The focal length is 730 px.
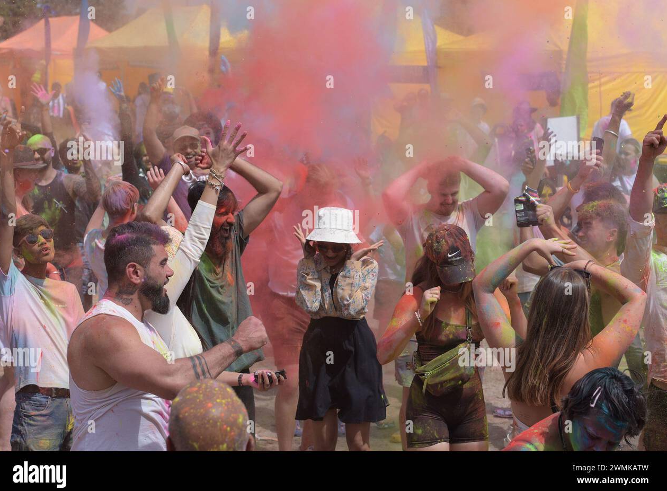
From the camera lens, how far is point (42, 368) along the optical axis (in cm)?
373

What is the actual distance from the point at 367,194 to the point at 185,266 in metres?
2.33

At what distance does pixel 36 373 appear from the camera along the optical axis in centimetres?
373

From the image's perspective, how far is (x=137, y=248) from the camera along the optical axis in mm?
2733

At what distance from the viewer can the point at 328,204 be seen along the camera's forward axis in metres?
5.12

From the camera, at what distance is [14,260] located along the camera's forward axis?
13.7 ft

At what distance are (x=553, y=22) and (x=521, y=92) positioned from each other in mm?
569

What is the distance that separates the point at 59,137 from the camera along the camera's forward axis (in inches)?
260

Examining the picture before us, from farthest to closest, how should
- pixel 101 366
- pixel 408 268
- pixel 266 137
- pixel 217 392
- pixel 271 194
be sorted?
pixel 266 137 > pixel 408 268 > pixel 271 194 > pixel 101 366 > pixel 217 392

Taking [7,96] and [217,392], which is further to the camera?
[7,96]

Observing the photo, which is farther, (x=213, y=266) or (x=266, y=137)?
(x=266, y=137)

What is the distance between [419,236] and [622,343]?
1783 mm

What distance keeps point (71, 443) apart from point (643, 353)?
11.1ft

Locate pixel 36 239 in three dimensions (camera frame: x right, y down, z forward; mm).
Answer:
(-1546, -29, 3810)

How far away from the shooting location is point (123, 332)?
249 centimetres

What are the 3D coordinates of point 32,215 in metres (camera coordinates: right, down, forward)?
(-1.62, -0.16, 3.94)

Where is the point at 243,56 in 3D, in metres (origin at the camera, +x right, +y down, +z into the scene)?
(-0.70, -1.47, 5.70)

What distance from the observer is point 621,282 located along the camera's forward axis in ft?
9.94

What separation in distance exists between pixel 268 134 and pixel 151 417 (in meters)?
3.41

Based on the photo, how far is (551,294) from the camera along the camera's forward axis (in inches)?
113

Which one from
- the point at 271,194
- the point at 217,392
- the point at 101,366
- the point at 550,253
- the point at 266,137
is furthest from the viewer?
the point at 266,137

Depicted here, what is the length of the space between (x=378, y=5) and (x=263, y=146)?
1.39 meters

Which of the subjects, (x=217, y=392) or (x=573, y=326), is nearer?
(x=217, y=392)
